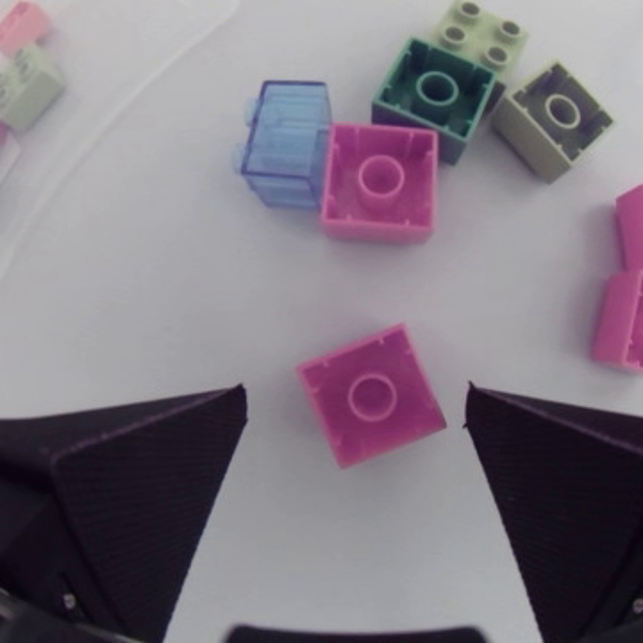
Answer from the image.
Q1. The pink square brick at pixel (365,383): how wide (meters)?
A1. roughly 0.031 meters

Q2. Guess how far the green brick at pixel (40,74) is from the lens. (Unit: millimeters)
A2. roughly 119 millimeters

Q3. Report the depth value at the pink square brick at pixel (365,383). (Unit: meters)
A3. roughly 0.111 meters

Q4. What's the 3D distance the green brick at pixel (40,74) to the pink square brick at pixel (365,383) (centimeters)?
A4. roughly 18.8 centimeters

